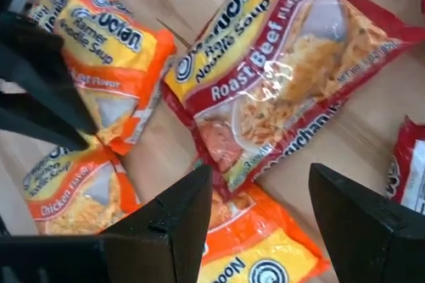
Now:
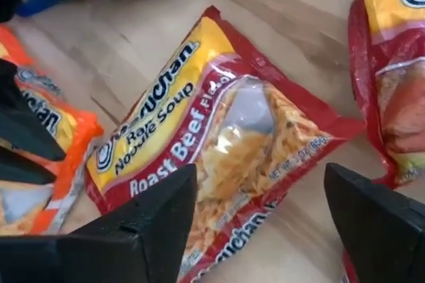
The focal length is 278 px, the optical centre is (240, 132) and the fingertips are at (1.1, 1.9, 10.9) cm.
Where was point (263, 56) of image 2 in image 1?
out of view
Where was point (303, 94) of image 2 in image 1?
[372, 6]
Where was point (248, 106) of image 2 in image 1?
[323, 16]
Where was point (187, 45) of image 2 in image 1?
out of view
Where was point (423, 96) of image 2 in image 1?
out of view
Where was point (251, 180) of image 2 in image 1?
[319, 85]
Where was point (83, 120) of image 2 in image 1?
[162, 38]
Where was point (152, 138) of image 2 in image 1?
[232, 49]
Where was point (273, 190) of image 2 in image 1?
[339, 93]
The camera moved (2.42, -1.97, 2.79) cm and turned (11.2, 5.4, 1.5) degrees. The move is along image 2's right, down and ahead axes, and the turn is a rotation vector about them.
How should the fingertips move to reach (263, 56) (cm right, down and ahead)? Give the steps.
Same point in image 1: out of view, so can't triangulate
Estimated depth ≈ 16.2 cm
Right of the camera = (x − centre x) × depth ÷ focal length = (263 − 240) × 16.2 ÷ 278 = 1.3 cm
Down from the camera = (y − centre y) × depth ÷ focal length = (56 − 132) × 16.2 ÷ 278 = -4.4 cm
Offset = (right, down, depth) − fingertips = (1.3, -4.4, 16.2) − (1.1, 1.9, 10.9) = (0.2, -6.3, 5.3) cm
Between the fingers? no
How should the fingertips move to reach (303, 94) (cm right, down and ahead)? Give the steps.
Same point in image 1: (372, 6)
Lens distortion: small
With the camera's turn undone = (372, 6) rotated by (-11.2, -5.4, -1.5) degrees = (332, 68)
Disparity in x = 332 − 303 = 29 px
Pixels from centre = 332 − 240 = 92 px
Depth = (focal length × move right − pixels from centre × move ahead) ÷ disparity = (278 × 2.42 − 92 × 2.79) ÷ 29 = (672.76 − 256.68) ÷ 29 = 416.08 ÷ 29 = 14.3 cm
Right of the camera = (x − centre x) × depth ÷ focal length = (303 − 240) × 14.3 ÷ 278 = 3.2 cm
Down from the camera = (y − centre y) × depth ÷ focal length = (94 − 132) × 14.3 ÷ 278 = -2.0 cm
Offset = (right, down, depth) − fingertips = (3.2, -2.0, 14.3) − (1.1, 1.9, 10.9) = (2.1, -3.9, 3.4) cm
Between the fingers? no
